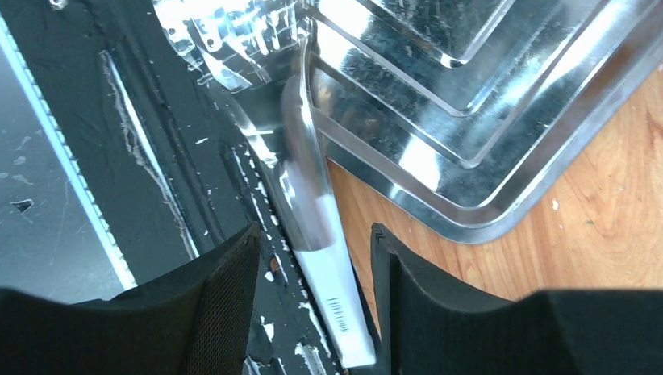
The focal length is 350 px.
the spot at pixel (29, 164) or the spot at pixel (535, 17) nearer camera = spot at pixel (535, 17)
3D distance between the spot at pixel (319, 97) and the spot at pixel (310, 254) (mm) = 100
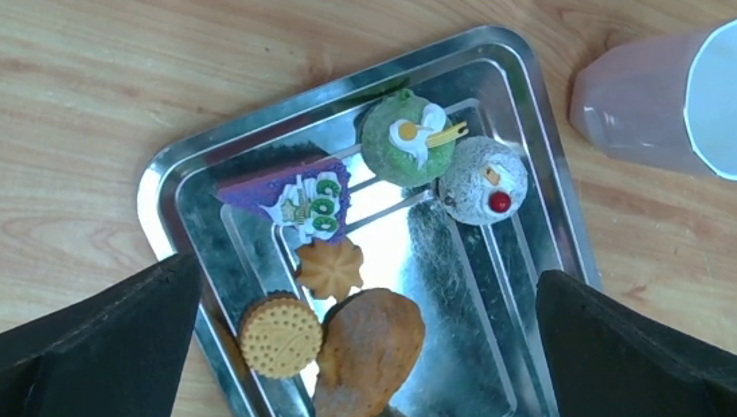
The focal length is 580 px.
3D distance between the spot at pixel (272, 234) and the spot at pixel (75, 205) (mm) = 108
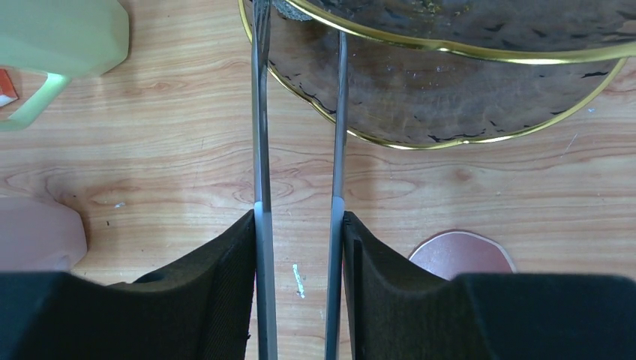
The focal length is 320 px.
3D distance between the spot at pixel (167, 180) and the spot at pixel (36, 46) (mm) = 111
